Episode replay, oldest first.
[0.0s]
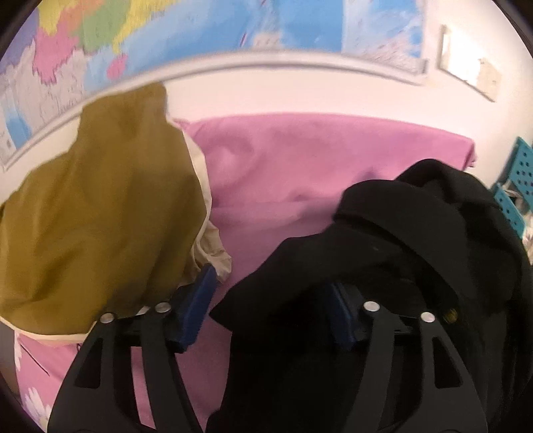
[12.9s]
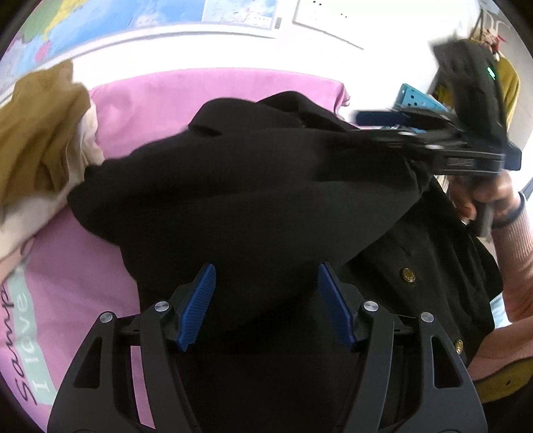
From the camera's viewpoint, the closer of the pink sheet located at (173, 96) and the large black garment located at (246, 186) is the large black garment.
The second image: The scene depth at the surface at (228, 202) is 123 mm.
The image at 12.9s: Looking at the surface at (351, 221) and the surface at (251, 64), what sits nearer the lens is the surface at (351, 221).
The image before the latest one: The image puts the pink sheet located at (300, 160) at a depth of 290 mm.
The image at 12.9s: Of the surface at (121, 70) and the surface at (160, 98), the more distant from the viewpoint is the surface at (160, 98).
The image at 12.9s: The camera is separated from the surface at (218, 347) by 102 mm.
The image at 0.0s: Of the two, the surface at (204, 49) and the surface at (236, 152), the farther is the surface at (236, 152).
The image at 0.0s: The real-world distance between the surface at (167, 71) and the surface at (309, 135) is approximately 214 mm.
